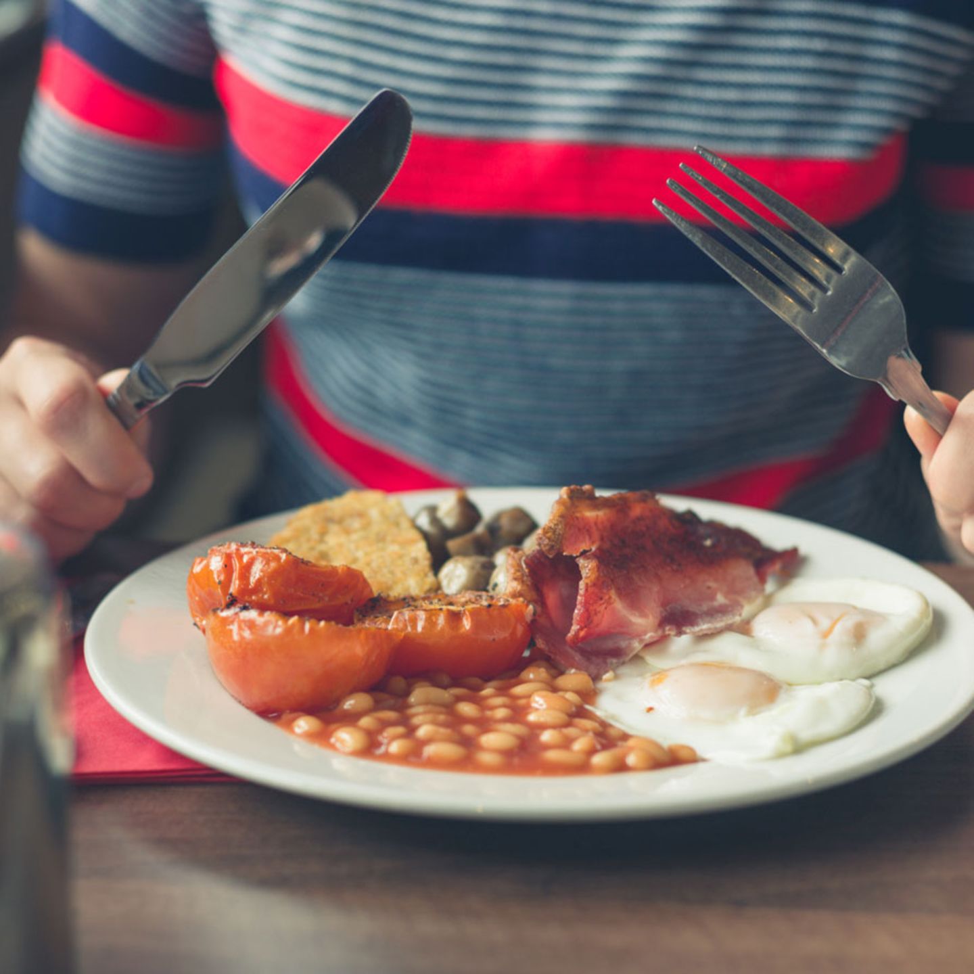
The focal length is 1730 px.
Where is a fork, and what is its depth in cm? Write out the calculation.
Pixel: (814, 285)
Edge pixels: (682, 166), (947, 411)
Span in the image = sqrt((947 - 682)^2 + (411 - 166)^2) = 361 px
Real span ≈ 10.9 cm
Depth = focal length * real span / span in the image = 1730 * 10.9 / 361 = 52.2 cm
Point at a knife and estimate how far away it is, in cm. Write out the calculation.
Pixel: (272, 258)
Edge pixels: (123, 425), (409, 109)
Span in the image = sqrt((409 - 123)^2 + (425 - 109)^2) = 426 px
Real span ≈ 13.2 cm
Depth = focal length * real span / span in the image = 1730 * 13.2 / 426 = 53.6 cm
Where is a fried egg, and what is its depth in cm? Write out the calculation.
Pixel: (814, 631)
Edge pixels: (644, 657), (930, 617)
Span in the image = sqrt((930 - 644)^2 + (657 - 617)^2) = 289 px
Real span ≈ 8.4 cm
Depth = focal length * real span / span in the image = 1730 * 8.4 / 289 = 50.3 cm
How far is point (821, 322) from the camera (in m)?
0.521
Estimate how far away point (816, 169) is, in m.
0.693
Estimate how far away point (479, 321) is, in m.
0.725
